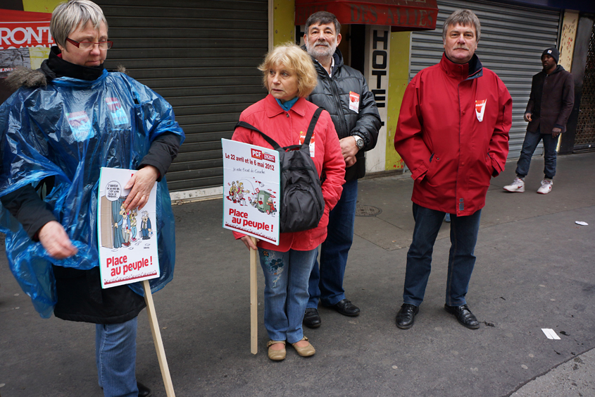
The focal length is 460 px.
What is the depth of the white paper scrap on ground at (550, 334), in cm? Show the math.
Endpoints: (541, 329), (560, 339)
Real size ≈ 15.2 cm
Size in pixels = √((560 − 541)² + (339 − 329)²) = 21 px
Distance = focal length × real size / size in pixels = 460 × 15.2 / 21 = 333.0 cm
